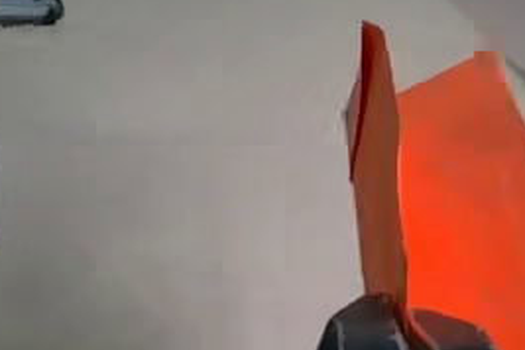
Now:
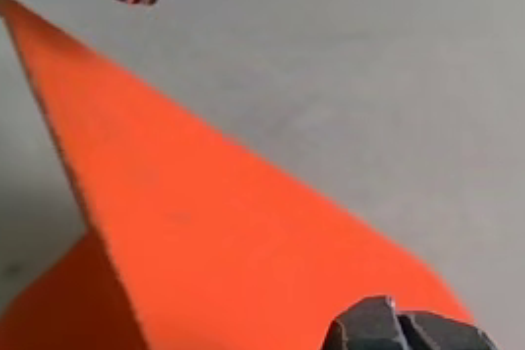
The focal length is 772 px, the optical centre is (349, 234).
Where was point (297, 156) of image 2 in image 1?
out of view
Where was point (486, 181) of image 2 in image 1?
out of view
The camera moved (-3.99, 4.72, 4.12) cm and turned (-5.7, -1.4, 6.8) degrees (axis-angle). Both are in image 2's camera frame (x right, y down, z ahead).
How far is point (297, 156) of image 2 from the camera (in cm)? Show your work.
Same point in image 1: out of view, so can't triangulate
Depth ≈ 19.1 cm
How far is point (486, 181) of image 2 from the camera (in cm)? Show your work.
Same point in image 1: out of view, so can't triangulate
Depth ≈ 19.0 cm
